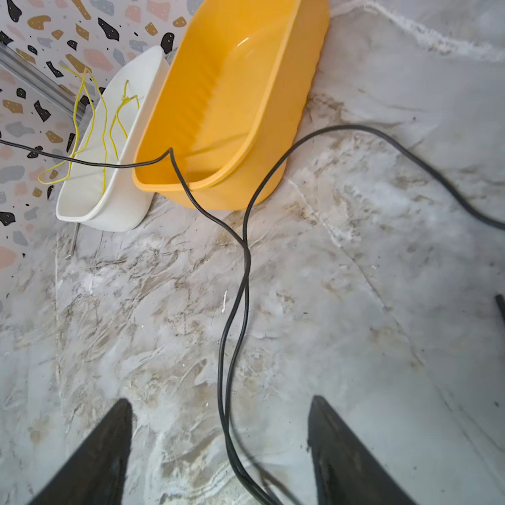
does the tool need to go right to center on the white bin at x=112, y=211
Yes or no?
no
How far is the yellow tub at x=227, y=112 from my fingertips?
roughly 31.2 cm
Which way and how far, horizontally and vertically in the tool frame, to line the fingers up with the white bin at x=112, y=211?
12.2 cm to the left, 2.5 cm down
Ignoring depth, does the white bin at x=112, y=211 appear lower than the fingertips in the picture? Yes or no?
no
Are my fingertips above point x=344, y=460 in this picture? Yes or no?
yes
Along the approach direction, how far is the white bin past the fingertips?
roughly 25.7 cm
